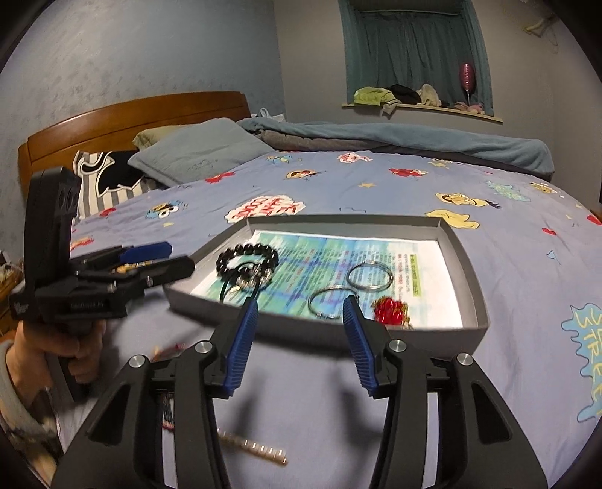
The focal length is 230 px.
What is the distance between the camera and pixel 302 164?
838 mm

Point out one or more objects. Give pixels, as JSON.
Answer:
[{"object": "rings", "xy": [371, 277]}, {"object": "wooden headboard", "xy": [113, 124]}, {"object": "gold bar chain", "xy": [252, 448]}]

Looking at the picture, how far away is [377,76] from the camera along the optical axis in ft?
6.583

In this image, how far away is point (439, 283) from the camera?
0.199 m

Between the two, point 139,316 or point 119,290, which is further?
point 139,316

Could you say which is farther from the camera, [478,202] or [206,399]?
[478,202]

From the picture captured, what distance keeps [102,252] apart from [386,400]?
10.62 inches

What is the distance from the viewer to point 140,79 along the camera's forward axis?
87.7cm

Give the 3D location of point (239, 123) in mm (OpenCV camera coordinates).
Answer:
(-386, -804, 1324)

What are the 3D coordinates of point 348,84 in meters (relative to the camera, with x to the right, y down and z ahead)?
(0.490, -1.572, 1.808)

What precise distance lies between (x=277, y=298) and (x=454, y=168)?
32.71 inches

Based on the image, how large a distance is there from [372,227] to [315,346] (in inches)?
7.37

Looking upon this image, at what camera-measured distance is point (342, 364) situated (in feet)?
0.476

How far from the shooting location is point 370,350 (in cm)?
7.5

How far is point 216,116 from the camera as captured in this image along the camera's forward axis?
1.392 meters

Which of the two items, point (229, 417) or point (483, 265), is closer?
point (229, 417)

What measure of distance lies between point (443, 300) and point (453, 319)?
0.086 feet

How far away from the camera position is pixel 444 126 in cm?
160.2
